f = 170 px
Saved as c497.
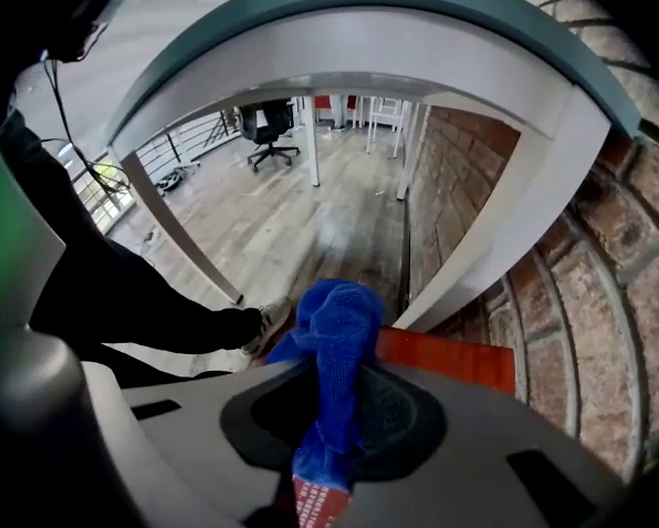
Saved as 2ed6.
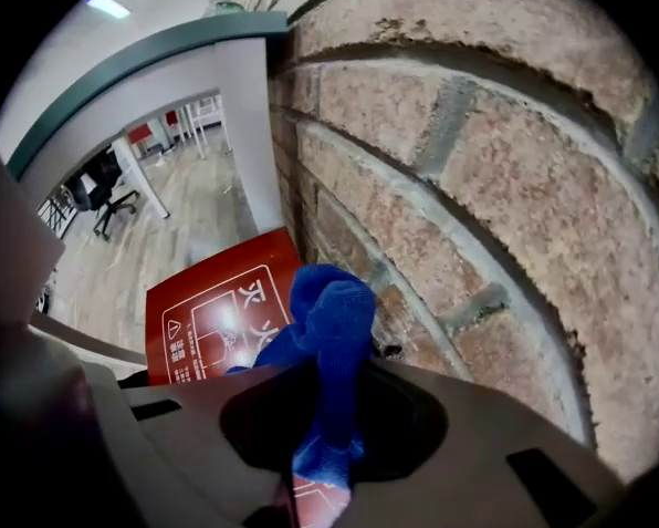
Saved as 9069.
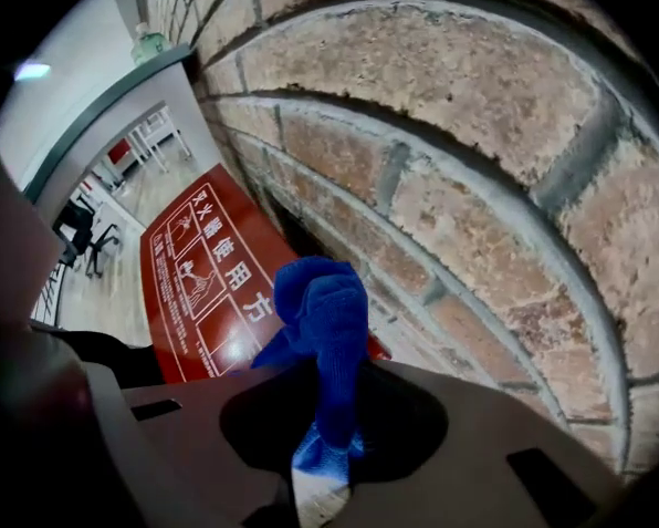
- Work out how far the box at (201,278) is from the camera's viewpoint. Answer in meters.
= 0.151
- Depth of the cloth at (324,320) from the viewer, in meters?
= 0.097
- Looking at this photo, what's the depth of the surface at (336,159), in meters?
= 0.110
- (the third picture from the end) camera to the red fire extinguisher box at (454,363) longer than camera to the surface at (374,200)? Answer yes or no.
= No
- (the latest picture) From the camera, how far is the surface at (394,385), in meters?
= 0.061
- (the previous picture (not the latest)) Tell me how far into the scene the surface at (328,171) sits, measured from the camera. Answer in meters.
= 0.150
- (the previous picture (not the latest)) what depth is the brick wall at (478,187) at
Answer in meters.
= 0.049
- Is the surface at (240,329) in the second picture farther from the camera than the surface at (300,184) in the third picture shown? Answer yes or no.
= No
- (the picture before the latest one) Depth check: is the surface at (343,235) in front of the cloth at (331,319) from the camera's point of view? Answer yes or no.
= No
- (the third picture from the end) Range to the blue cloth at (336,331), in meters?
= 0.097
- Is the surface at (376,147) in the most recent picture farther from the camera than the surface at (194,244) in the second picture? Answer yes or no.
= No
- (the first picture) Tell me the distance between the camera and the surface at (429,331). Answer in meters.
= 0.358
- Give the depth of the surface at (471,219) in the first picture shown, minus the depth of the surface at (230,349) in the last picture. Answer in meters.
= 0.163
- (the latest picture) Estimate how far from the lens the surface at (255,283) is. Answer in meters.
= 0.141
